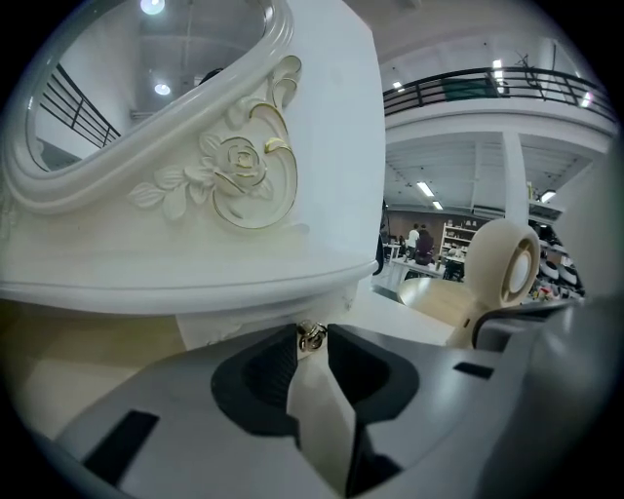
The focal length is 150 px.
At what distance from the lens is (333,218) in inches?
11.51

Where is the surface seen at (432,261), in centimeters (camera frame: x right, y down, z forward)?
(208.8, 17.6, 208.4)

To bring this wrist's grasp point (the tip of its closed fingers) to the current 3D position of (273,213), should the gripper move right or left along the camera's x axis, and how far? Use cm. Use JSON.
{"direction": "left", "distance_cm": 5.9}

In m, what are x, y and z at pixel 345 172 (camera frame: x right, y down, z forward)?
(0.077, -0.174, 0.292)

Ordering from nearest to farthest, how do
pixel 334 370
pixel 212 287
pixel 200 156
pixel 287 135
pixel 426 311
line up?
pixel 212 287 → pixel 334 370 → pixel 200 156 → pixel 287 135 → pixel 426 311

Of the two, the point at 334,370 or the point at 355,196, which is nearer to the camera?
the point at 334,370

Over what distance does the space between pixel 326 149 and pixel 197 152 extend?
0.214 m

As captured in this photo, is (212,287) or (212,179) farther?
(212,179)

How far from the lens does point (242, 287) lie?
67 millimetres

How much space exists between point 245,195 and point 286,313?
0.472 feet

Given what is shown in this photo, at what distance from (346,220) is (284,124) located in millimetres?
225

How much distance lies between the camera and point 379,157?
392mm

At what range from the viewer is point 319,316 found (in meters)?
0.123

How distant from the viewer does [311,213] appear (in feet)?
0.817

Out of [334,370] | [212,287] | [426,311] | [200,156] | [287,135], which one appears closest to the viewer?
[212,287]

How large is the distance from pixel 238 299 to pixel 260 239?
0.458 ft

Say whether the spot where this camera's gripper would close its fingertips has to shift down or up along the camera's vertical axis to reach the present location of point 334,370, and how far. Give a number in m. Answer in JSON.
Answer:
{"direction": "down", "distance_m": 0.028}

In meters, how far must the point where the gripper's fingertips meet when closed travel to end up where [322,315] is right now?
0.015

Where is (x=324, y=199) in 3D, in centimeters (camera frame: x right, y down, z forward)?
(2.6, -9.8, 26.4)

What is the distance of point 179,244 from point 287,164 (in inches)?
6.84

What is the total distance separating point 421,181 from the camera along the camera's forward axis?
308.7cm

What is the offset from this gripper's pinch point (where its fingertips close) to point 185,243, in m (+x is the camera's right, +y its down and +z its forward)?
(-0.154, -0.063, 0.032)

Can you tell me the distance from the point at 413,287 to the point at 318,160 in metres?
0.502

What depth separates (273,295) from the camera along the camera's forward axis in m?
0.075

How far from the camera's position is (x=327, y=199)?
26.9 centimetres

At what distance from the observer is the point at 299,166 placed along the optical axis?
0.700ft

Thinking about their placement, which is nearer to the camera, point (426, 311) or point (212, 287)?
point (212, 287)
